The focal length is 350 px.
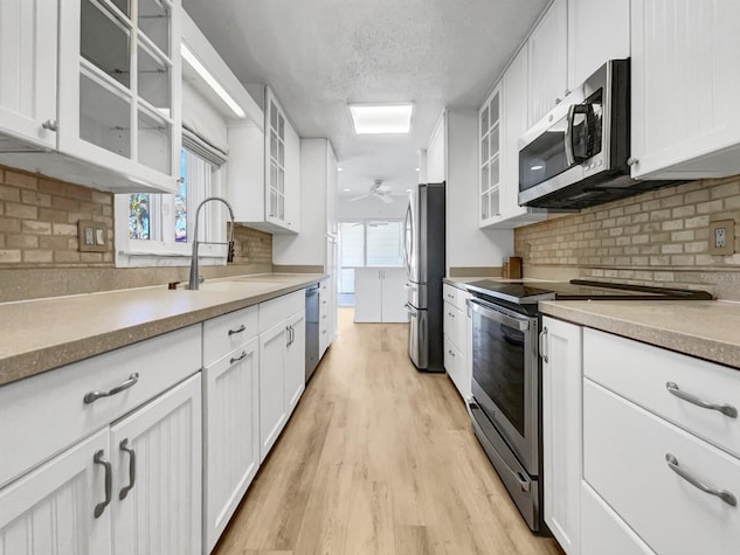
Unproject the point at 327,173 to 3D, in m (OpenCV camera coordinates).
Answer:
(-0.51, -1.28, 4.30)

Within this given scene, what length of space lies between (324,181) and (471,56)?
214 centimetres

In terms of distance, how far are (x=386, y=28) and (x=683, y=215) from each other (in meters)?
1.96

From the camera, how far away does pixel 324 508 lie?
4.84 feet

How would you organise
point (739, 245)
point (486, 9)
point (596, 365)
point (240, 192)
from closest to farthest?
point (596, 365)
point (739, 245)
point (486, 9)
point (240, 192)

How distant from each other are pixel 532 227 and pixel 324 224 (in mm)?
2255

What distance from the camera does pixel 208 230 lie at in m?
2.71

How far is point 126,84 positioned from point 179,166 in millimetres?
343

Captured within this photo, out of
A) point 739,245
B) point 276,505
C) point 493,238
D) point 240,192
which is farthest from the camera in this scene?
point 493,238

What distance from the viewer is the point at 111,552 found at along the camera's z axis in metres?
0.73

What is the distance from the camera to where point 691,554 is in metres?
0.72

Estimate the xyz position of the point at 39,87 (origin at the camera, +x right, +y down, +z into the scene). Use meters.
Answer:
(-0.85, -0.49, 0.90)

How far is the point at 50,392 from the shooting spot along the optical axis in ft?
1.92

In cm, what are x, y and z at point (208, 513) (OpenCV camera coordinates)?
(-51, 75, 112)

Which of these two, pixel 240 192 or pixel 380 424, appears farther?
pixel 240 192

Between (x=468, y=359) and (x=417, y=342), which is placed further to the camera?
(x=417, y=342)

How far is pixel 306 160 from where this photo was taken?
4218 mm

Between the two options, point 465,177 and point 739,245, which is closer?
point 739,245

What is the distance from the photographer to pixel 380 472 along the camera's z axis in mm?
1742

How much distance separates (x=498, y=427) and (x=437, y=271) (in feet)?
6.16

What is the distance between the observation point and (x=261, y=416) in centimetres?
165

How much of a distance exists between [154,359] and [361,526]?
106 cm

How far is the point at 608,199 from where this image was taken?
6.09ft
